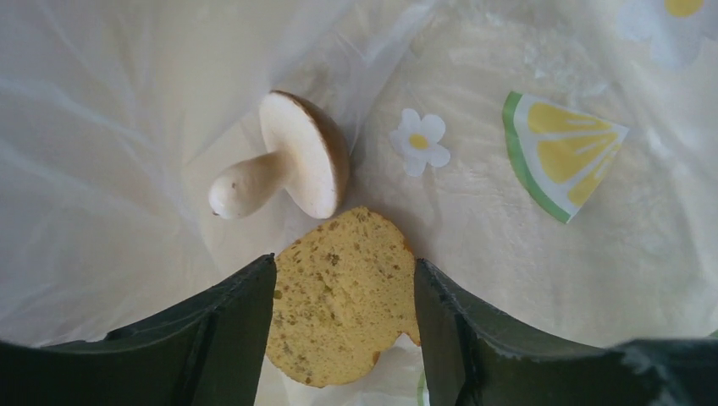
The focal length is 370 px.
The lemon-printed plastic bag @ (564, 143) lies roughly 12.7 centimeters from the fingertips.
